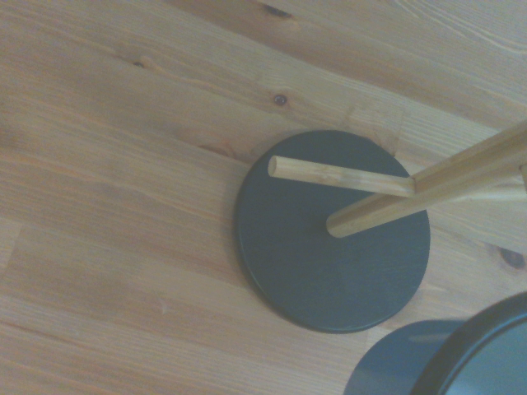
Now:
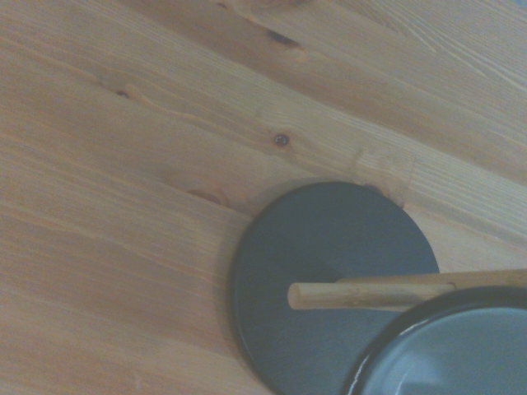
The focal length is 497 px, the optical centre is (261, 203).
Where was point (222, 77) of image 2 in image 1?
[225, 47]
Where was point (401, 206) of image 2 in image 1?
[392, 154]
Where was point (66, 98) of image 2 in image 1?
[90, 69]
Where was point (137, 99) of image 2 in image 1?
[151, 68]
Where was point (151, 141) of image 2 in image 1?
[165, 103]
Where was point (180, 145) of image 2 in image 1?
[190, 106]
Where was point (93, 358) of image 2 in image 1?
[124, 287]
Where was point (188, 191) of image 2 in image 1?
[199, 146]
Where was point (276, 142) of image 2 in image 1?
[275, 102]
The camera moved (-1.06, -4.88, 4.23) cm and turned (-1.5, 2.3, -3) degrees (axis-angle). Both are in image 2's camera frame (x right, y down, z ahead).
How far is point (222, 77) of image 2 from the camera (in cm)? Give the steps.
Match in image 1: (225, 47)
Lens distortion: small
Corrected for the turn = (225, 47) rotated by (1.5, -2.3, 3) degrees = (213, 30)
Parallax in y = 30 − 77 = -47 px
Pixels from centre = 30 − 203 = -173 px
Depth = (focal length × move down − pixels from centre × move ahead) / parallax = (497 × (-4.88) − (-173) × 4.23) / (-47) = (-2425.36 − (-731.79)) / (-47) = -1693.57 / (-47) = 36.0 cm
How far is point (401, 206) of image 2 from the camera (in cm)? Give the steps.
Match in image 1: (392, 154)
Lens distortion: small
Corrected for the turn = (392, 154) rotated by (1.5, -2.3, 3) degrees = (374, 148)
Parallax in y = 148 − 206 = -58 px
Pixels from centre = 148 − 203 = -55 px
Depth = (focal length × move down − pixels from centre × move ahead) / parallax = (497 × (-4.88) − (-55) × 4.23) / (-58) = (-2425.36 − (-232.65)) / (-58) = -2192.71 / (-58) = 37.8 cm
